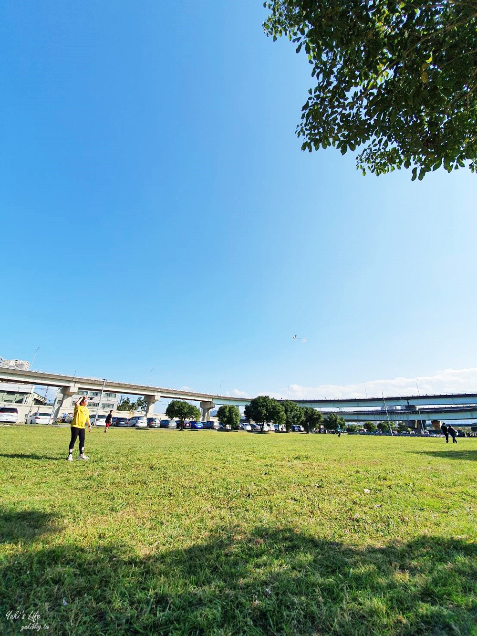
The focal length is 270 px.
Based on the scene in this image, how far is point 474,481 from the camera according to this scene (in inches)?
275

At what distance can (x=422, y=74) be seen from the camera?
181 inches

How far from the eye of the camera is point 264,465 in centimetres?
851

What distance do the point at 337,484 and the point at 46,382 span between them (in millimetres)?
65048

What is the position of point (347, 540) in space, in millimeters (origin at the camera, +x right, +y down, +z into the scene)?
(1429, 2909, 3564)

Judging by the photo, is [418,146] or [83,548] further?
[418,146]

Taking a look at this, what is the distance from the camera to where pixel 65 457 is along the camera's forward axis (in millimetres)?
8812

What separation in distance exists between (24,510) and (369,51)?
9.47 m

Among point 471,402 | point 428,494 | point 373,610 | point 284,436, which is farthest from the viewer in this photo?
point 471,402

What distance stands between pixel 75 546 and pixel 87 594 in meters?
0.96

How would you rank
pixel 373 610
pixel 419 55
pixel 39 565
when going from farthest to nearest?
pixel 419 55 → pixel 39 565 → pixel 373 610

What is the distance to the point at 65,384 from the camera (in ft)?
188

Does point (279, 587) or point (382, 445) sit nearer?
point (279, 587)

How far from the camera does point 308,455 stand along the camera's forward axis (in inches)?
445

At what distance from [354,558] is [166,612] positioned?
2.13 meters

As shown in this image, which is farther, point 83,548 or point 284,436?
point 284,436

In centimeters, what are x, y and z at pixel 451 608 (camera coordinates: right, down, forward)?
(184, 251, 236)

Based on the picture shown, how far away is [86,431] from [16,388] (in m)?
70.3

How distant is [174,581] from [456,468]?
10.2 m

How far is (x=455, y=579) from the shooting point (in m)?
2.77

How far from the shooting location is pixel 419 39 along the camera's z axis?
458 cm

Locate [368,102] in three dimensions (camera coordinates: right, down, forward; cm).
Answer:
(251, -416, 527)

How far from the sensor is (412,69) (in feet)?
16.1
